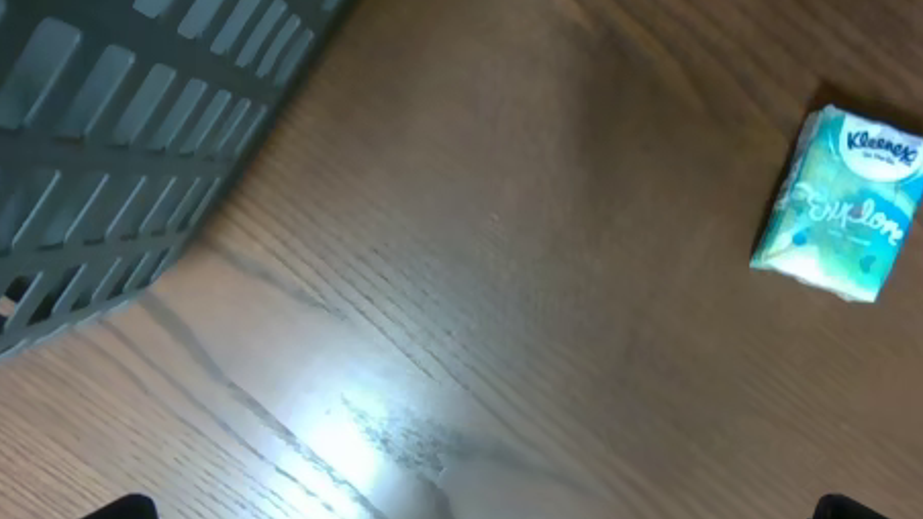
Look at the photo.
Input: Find the true width of the teal tissue pack at <864, 164>.
Output: ~2.1 inches.
Input: Estimate the distance between the camera and the teal tissue pack at <864, 164>.
Output: ~11.0 inches.
